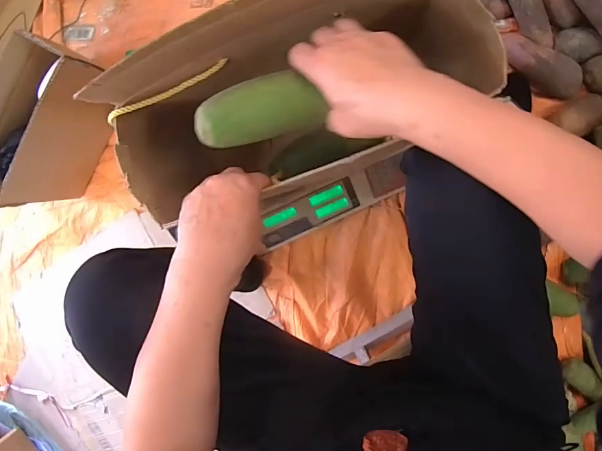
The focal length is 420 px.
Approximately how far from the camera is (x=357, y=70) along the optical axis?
0.949 ft

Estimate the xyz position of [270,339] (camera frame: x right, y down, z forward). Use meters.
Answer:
(-0.036, 0.128, 0.463)

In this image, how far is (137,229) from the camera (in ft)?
2.67

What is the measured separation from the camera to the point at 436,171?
1.117 ft

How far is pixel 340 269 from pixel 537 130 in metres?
0.54

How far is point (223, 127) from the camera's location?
0.35 m

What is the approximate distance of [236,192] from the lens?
34.1 cm

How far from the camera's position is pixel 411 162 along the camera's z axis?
357mm

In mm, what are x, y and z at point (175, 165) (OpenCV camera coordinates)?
(-148, -70, 476)

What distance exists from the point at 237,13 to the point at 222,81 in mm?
136

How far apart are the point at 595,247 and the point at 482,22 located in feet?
0.83

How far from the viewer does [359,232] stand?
0.73m

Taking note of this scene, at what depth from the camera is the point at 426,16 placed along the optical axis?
449mm

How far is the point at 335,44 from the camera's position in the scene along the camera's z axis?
0.31 m

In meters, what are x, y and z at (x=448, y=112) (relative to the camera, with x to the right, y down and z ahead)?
(0.094, -0.074, 0.252)
